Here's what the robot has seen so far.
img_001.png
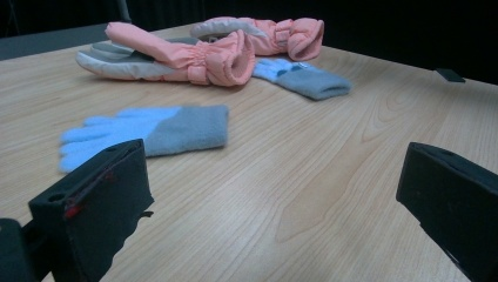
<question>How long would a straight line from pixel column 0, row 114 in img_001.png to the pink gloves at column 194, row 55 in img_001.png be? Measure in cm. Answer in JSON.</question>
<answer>{"estimate_cm": 19.9}</answer>
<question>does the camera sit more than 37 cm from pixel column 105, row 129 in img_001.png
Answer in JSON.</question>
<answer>{"estimate": false}</answer>
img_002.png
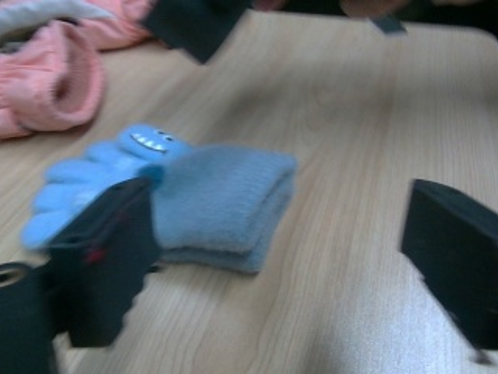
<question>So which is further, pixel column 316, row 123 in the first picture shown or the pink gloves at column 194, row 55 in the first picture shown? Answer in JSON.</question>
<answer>{"estimate": "pink gloves at column 194, row 55 in the first picture shown"}</answer>
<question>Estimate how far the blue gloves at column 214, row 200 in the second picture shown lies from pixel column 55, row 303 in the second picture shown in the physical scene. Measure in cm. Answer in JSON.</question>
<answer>{"estimate_cm": 8.4}</answer>
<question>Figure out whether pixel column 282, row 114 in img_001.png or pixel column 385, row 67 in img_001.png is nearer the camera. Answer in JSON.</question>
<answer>{"estimate": "pixel column 282, row 114 in img_001.png"}</answer>
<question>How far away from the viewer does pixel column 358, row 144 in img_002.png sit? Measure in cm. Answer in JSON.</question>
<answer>{"estimate_cm": 21.2}</answer>
